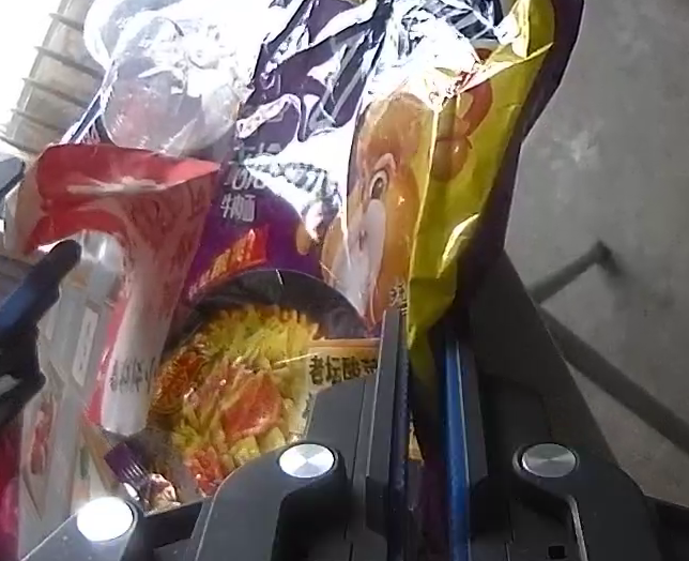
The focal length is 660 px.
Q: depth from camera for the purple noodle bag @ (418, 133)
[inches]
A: roughly 5.7 inches
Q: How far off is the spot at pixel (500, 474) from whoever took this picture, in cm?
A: roughly 8.8 centimetres
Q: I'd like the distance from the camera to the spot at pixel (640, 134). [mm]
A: roughly 666 millimetres
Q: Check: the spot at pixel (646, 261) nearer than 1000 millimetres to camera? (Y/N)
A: Y
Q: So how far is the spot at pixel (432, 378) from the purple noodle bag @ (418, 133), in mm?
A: roughly 56 millimetres
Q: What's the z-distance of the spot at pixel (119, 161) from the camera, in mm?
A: roughly 282 millimetres
